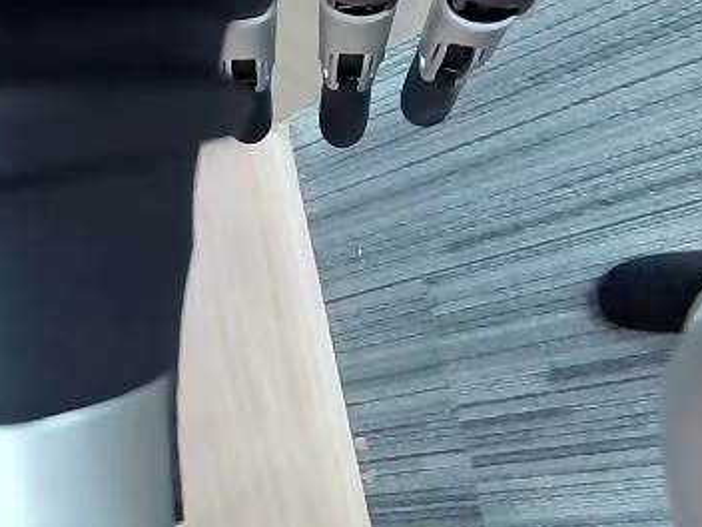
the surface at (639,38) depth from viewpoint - 58.0 centimetres.
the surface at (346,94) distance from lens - 18.2 centimetres.
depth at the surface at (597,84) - 59.1 centimetres.
